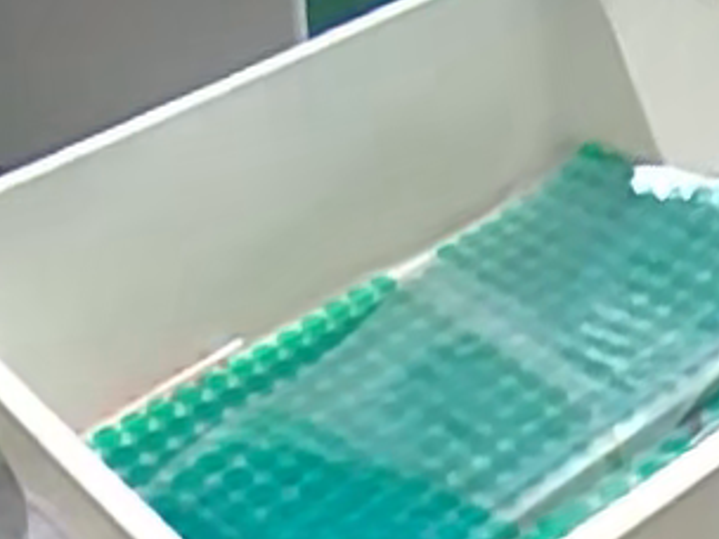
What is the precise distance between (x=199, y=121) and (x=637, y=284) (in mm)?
195

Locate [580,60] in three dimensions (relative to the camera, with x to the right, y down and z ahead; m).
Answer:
(0.101, -0.095, 0.728)

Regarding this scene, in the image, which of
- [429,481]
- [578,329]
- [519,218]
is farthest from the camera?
[519,218]

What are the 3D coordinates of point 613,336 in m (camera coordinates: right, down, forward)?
(0.103, 0.027, 0.641)

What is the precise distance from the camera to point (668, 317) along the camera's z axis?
65.3 cm

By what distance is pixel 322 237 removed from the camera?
668mm

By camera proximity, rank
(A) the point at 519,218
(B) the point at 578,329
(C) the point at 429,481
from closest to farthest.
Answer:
(C) the point at 429,481, (B) the point at 578,329, (A) the point at 519,218

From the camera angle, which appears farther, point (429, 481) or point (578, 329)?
point (578, 329)

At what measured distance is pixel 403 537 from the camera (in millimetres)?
563

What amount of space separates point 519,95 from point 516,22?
0.032m

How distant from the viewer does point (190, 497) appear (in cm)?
57.8

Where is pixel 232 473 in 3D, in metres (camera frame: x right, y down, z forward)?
(-0.046, 0.075, 0.577)

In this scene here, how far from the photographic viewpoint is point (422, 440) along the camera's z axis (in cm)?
60.0

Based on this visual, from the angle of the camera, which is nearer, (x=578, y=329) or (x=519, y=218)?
(x=578, y=329)

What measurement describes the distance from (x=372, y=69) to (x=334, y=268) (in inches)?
3.38

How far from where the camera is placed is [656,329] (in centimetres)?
64.6

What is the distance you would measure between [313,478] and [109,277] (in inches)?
4.70

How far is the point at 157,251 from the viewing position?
630 millimetres

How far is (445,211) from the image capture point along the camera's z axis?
2.333 ft

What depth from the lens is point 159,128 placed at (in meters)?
0.619

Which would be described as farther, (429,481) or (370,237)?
(370,237)

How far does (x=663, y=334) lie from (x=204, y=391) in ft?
0.616

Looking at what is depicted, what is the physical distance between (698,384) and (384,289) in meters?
0.143
